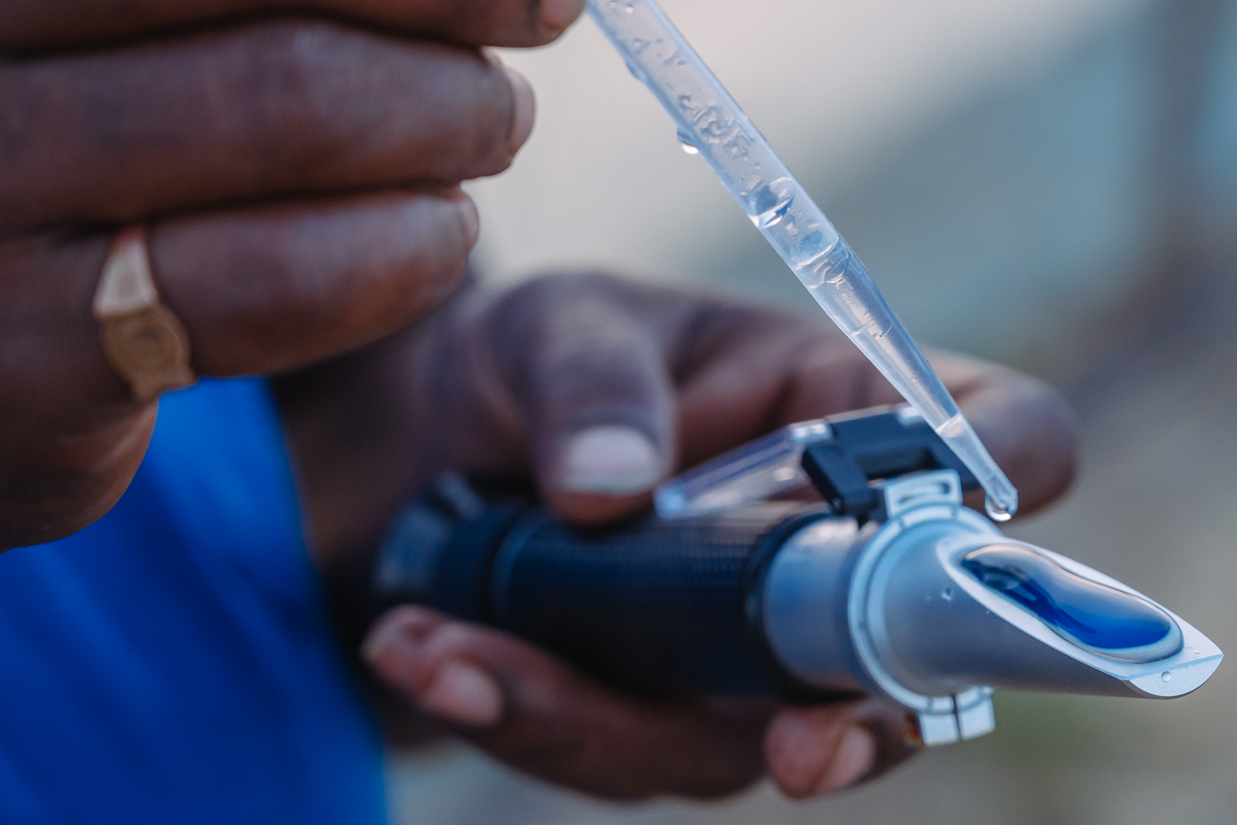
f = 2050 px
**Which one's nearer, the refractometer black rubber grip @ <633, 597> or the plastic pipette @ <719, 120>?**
plastic pipette

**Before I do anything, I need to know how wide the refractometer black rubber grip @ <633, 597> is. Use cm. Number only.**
2.5

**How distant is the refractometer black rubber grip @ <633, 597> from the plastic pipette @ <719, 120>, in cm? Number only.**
9.3

